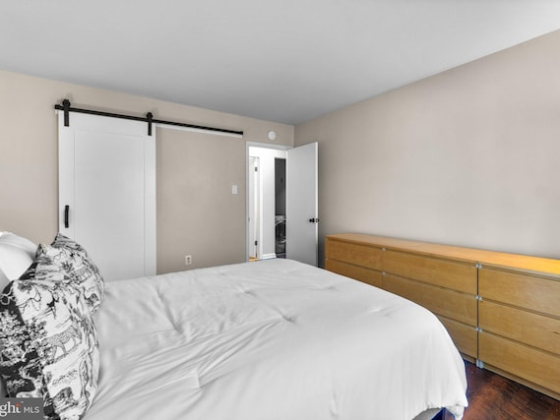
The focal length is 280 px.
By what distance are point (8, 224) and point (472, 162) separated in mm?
4447

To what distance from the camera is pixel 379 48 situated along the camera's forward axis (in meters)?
2.28

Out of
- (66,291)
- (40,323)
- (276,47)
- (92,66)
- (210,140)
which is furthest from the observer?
(210,140)

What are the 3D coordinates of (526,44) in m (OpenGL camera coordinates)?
(1.92, 1.29, -2.13)

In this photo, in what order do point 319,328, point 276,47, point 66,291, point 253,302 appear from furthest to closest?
point 276,47, point 253,302, point 319,328, point 66,291

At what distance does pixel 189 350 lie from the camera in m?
1.06

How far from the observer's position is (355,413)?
3.24ft

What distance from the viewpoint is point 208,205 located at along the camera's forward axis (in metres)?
3.97

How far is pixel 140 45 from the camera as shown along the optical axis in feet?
7.63

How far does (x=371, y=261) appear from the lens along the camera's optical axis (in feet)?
9.12

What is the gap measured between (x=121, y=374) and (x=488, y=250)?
2.69 meters

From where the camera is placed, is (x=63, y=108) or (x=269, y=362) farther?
(x=63, y=108)

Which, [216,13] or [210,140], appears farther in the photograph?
[210,140]

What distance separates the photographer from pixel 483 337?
6.44 feet

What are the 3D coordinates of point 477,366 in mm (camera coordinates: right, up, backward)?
(1464, -1157, -2037)

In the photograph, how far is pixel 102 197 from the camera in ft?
10.7

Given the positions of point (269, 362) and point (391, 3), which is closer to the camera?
point (269, 362)

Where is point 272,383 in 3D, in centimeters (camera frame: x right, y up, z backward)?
(-2, -55, -90)

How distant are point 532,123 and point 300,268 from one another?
2110 millimetres

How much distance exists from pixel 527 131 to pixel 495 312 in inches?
55.7

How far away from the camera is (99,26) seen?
2.08m

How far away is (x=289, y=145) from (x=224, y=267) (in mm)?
2931

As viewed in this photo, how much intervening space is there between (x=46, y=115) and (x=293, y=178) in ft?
9.88
